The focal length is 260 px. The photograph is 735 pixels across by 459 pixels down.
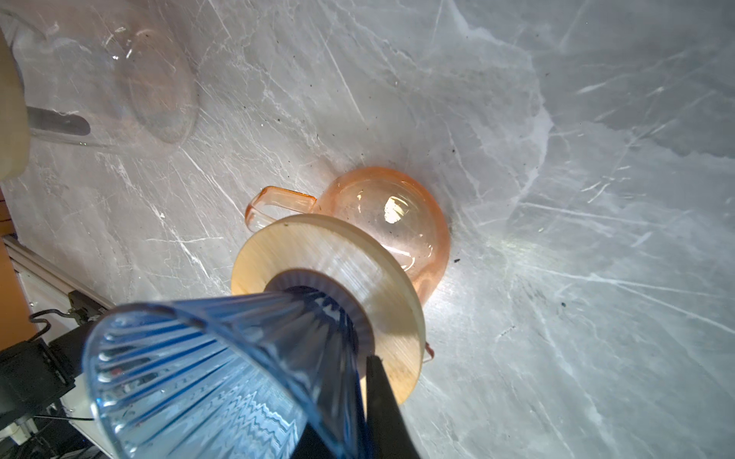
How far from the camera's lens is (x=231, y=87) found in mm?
216

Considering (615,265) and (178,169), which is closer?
(615,265)

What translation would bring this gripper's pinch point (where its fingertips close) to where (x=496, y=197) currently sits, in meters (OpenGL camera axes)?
(0.091, 0.066, -0.074)

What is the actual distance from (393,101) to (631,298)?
7.39 inches

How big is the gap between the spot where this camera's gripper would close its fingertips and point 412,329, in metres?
0.026

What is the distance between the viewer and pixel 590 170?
0.146 meters

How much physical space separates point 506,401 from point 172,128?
0.378 meters

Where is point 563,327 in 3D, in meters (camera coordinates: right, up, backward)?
(0.141, -0.068, -0.177)

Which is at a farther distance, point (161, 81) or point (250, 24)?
point (161, 81)

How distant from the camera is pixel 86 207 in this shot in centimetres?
35.7

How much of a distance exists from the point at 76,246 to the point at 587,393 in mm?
646

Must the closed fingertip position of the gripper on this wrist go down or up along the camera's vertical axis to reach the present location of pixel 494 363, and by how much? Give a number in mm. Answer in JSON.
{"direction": "down", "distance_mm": 55}

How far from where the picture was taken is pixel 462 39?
0.150 m

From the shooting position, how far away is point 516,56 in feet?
0.471

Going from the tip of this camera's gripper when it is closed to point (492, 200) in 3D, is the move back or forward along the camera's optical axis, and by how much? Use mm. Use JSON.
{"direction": "forward", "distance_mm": 75}

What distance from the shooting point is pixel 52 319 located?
1.746 ft

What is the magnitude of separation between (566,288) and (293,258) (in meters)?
0.176

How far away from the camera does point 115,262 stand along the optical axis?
0.373 meters

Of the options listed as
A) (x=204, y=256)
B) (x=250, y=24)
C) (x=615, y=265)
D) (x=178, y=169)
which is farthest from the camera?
(x=204, y=256)

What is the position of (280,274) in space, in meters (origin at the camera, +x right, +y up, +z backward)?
(-0.036, -0.022, -0.117)

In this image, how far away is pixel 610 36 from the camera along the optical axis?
12.8 cm

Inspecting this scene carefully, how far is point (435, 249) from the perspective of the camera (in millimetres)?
186

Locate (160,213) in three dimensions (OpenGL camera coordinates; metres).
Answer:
(-0.230, 0.010, -0.300)

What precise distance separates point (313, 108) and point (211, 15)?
0.357 ft

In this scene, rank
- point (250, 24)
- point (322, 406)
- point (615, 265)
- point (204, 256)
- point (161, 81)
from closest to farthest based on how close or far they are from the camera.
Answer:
1. point (322, 406)
2. point (615, 265)
3. point (250, 24)
4. point (161, 81)
5. point (204, 256)

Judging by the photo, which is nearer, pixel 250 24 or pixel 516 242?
pixel 516 242

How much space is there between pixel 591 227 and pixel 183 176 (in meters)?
0.343
